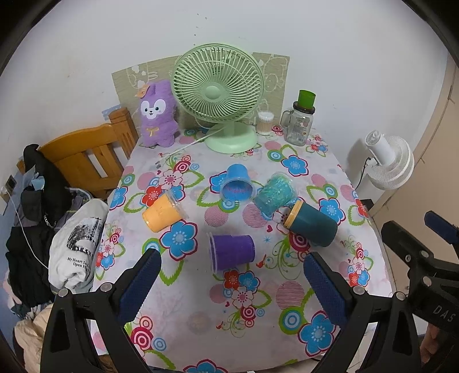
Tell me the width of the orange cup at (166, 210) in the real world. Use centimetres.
5.9

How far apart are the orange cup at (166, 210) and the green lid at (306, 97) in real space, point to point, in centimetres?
48.6

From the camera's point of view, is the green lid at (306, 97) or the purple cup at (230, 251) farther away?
green lid

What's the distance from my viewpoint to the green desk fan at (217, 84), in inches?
12.3

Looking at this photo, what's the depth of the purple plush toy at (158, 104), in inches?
18.0

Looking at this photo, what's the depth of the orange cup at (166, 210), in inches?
13.2

